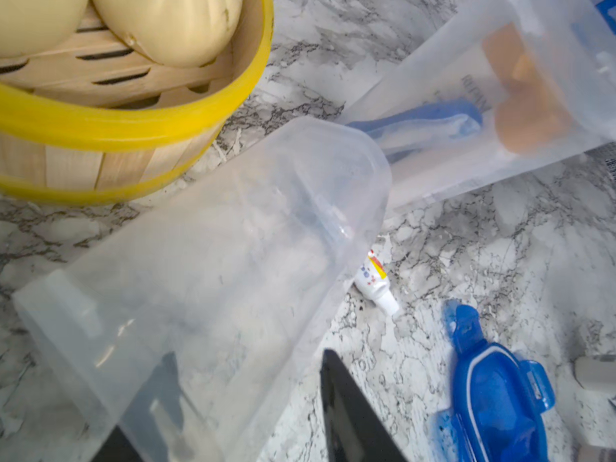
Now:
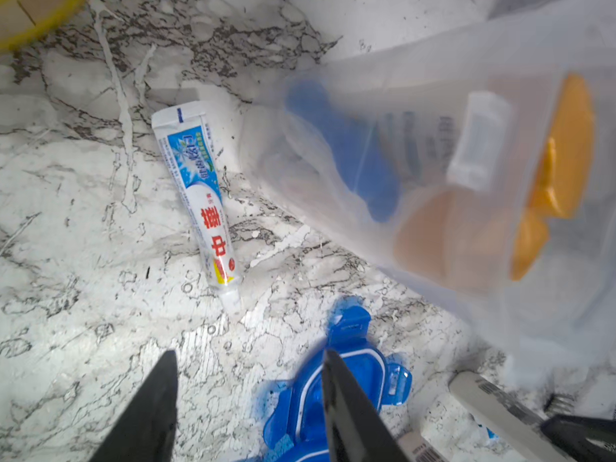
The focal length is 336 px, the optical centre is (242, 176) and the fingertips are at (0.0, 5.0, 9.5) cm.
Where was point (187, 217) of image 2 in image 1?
[305, 254]
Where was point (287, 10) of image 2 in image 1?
[307, 92]
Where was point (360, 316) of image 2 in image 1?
[469, 314]
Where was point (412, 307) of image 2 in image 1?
[499, 300]
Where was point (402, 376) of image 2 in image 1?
[536, 370]
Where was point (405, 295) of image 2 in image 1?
[488, 288]
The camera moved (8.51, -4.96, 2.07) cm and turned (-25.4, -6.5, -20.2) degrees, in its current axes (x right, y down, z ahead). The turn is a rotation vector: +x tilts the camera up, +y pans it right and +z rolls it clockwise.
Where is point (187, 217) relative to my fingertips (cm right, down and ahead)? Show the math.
In image 1: (305, 254)
Lens distortion: small
Without the rotation = (305, 254) rotated by (25.4, 6.5, 20.2) degrees = (339, 130)
Disparity in x = 339 − 187 = 152 px
Pixels from centre = 339 − 242 = 97 px
Depth = (focal length × move right − pixels from centre × move ahead) / disparity = (336 × 8.51 − 97 × 2.07) / 152 = (2859.36 − 200.79) / 152 = 2658.57 / 152 = 17.5 cm
Right of the camera = (x − centre x) × depth / focal length = (187 − 242) × 17.5 / 336 = -2.9 cm
Down from the camera = (y − centre y) × depth / focal length = (217 − 176) × 17.5 / 336 = 2.1 cm
From the fingertips = (right, down, depth) − fingertips = (-2.9, 2.1, 17.5) − (0.0, 5.0, 9.5) = (-2.9, -2.9, 8.0) cm
Between the fingers? no
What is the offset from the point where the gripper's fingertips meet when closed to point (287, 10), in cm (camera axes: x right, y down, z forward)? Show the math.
In image 1: (307, 92)
Lens distortion: small
Without the rotation = (307, 92) rotated by (25.4, 6.5, 20.2) degrees = (431, -56)
Disparity in x = 431 − 287 = 144 px
Pixels from centre = 431 − 242 = 189 px
Depth = (focal length × move right − pixels from centre × move ahead) / disparity = (336 × 8.51 − 189 × 2.07) / 144 = (2859.36 − 391.23) / 144 = 2468.13 / 144 = 17.1 cm
Right of the camera ≈ 2.3 cm
Down from the camera ≈ -8.0 cm
From the fingertips = (right, down, depth) − fingertips = (2.3, -8.0, 17.1) − (0.0, 5.0, 9.5) = (2.3, -13.0, 7.6) cm
Between the fingers? no
